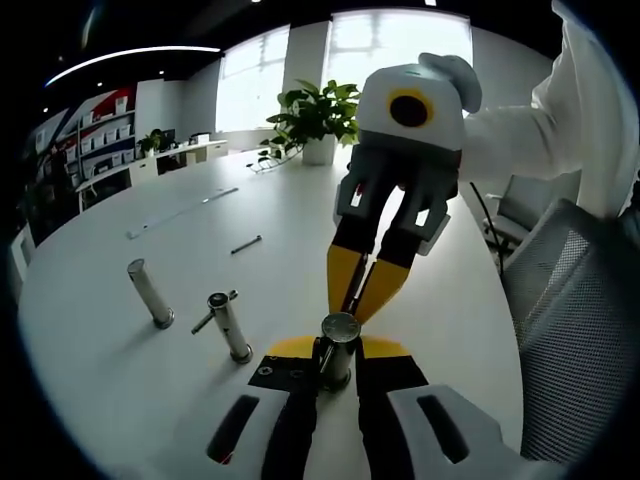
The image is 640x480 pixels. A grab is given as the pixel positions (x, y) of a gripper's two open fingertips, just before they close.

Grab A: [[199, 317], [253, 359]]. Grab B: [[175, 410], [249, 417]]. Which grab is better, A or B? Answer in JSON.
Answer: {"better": "A", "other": "misses"}

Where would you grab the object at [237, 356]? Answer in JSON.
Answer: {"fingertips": [[197, 322], [264, 345]]}

